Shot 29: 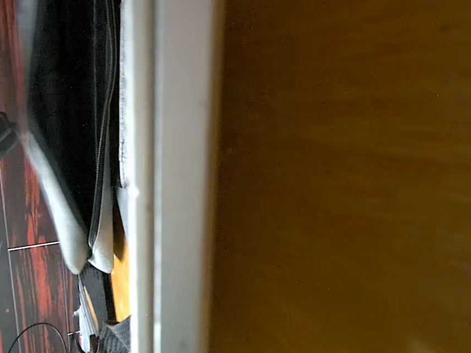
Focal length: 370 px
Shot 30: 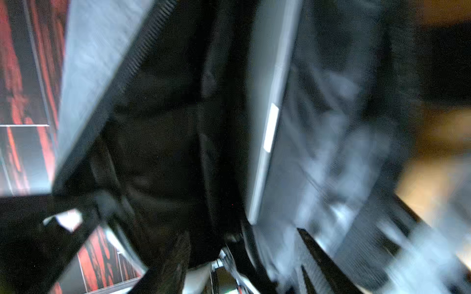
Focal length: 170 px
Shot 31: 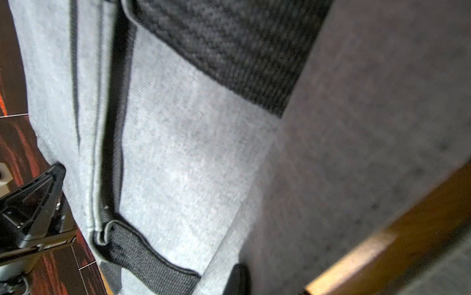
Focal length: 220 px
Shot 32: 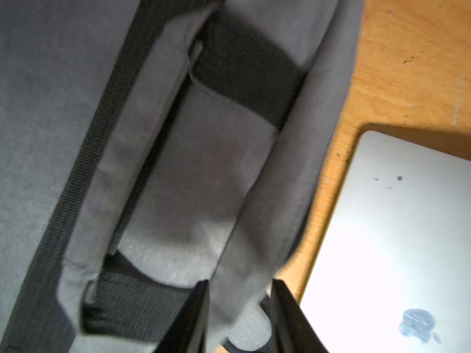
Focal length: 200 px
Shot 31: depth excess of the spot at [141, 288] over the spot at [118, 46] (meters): 0.090
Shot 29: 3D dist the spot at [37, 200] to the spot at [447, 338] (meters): 0.823
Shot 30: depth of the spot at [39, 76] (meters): 0.483
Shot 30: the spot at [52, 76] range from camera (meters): 0.493
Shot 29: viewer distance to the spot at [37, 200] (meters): 0.757
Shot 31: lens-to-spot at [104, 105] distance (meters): 0.103
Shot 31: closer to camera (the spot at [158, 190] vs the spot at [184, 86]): spot at [184, 86]
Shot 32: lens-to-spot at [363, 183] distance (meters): 0.207
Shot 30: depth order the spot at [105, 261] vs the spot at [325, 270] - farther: spot at [105, 261]
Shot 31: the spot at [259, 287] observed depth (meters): 0.083
